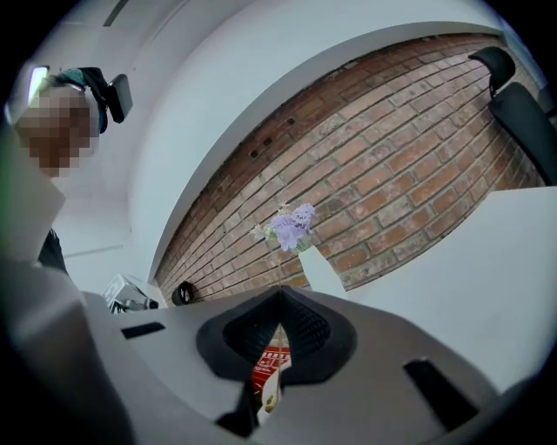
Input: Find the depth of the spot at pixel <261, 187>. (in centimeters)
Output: About 50.9 cm from the camera.
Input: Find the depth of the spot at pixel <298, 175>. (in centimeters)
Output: About 44.0 cm from the camera.
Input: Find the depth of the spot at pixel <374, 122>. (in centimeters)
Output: About 31.0 cm from the camera.
